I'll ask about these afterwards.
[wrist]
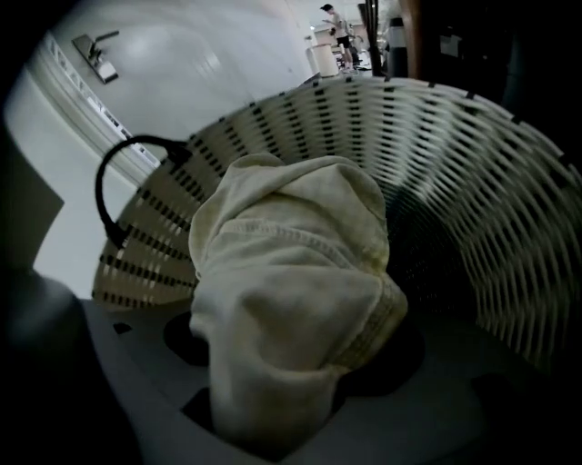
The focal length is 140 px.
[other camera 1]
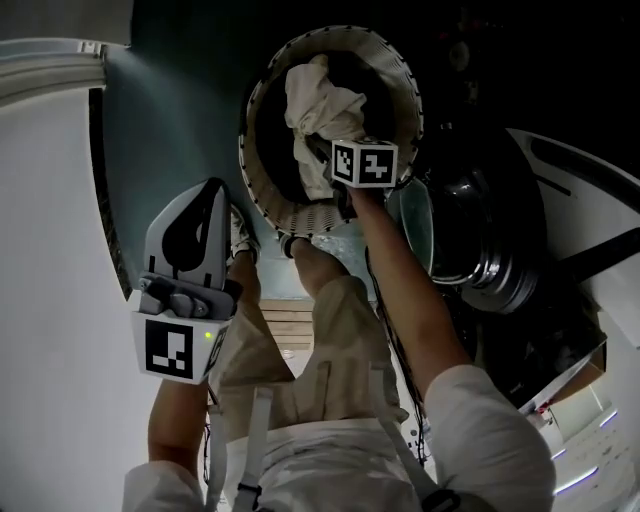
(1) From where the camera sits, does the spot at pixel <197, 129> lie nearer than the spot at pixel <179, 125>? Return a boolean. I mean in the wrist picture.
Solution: False
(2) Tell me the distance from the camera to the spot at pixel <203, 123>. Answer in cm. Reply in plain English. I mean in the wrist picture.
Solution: Roughly 56.4 cm from the viewpoint.
